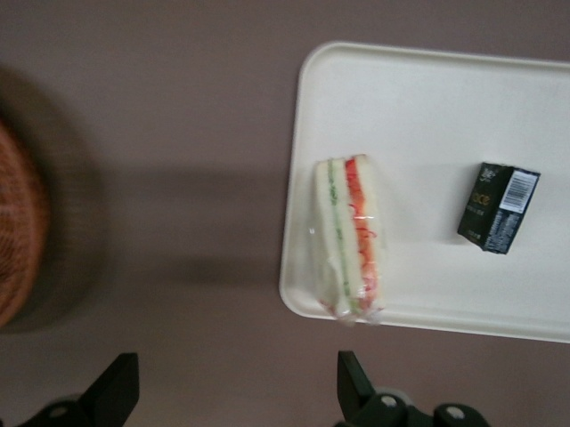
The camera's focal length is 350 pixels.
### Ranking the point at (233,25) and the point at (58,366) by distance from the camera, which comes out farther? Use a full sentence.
Between the point at (233,25) and the point at (58,366), the one lying at greater depth is the point at (58,366).

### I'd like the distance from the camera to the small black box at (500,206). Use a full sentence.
The estimated depth of the small black box at (500,206) from the camera is 29.2 centimetres.

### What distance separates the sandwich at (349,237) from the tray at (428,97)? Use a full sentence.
The actual distance between the sandwich at (349,237) and the tray at (428,97) is close to 15.3 centimetres.

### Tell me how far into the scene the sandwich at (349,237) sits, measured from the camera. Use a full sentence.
The estimated depth of the sandwich at (349,237) from the camera is 28.6 centimetres.

